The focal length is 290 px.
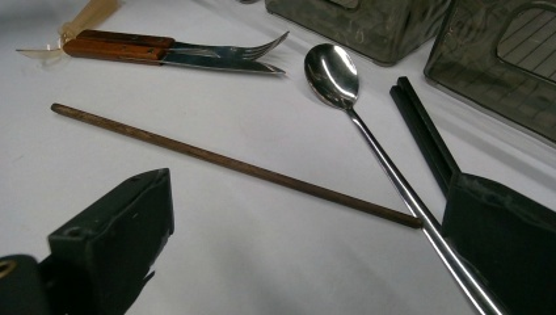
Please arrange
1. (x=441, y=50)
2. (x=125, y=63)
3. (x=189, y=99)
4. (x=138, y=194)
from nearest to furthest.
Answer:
(x=138, y=194) → (x=441, y=50) → (x=189, y=99) → (x=125, y=63)

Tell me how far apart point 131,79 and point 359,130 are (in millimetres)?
184

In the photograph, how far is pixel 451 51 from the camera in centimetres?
17.4

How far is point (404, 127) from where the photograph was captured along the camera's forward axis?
0.173 m

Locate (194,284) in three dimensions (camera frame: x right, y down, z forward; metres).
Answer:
(-0.037, 0.056, 0.126)

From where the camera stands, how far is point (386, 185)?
14.9 cm

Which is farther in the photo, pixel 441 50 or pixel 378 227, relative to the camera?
pixel 441 50

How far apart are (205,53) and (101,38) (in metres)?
0.101

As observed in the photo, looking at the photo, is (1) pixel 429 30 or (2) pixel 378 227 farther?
(1) pixel 429 30

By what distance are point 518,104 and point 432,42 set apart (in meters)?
0.091

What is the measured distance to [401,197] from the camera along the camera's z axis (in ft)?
0.473

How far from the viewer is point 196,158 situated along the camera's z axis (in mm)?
172

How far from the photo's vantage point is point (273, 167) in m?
0.163

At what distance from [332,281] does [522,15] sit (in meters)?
0.159

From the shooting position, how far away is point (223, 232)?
0.460 ft

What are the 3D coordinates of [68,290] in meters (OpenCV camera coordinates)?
(-0.038, 0.024, 0.051)

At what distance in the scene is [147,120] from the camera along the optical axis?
0.197 m

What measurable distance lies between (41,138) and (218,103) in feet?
0.407

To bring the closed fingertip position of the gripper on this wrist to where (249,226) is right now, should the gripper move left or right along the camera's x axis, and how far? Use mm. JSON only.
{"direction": "left", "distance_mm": 23}

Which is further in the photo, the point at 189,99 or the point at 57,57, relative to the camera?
the point at 57,57

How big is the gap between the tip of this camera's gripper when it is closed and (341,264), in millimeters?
47

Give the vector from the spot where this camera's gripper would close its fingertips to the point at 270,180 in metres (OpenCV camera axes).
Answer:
(-0.013, 0.006, 0.044)

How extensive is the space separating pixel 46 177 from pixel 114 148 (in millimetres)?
41

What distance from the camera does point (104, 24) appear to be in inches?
11.70

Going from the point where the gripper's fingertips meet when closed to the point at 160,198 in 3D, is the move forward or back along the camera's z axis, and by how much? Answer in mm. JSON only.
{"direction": "back", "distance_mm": 40}

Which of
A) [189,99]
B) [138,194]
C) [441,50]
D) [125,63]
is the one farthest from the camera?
[125,63]

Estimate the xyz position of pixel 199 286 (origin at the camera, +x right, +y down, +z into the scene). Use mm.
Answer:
(-34, 57, 125)
